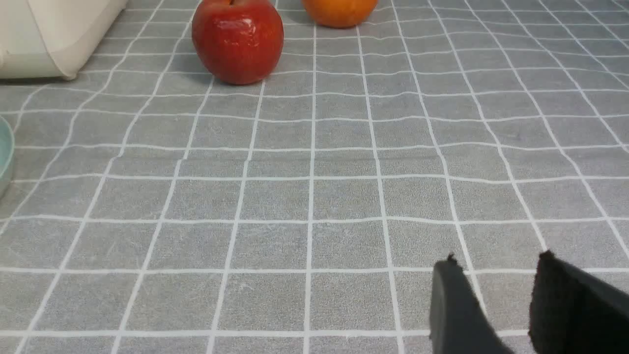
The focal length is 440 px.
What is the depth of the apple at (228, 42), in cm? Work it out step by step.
Real span ≈ 8.0 cm
Edges: (193, 42), (283, 42)
Span in the image = 283 - 193 = 90 px
Distance = focal length × real span / span in the image = 440 × 8.0 / 90 = 39.1 cm
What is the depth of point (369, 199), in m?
0.32
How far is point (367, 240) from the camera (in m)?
0.29
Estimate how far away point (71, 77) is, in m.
0.43
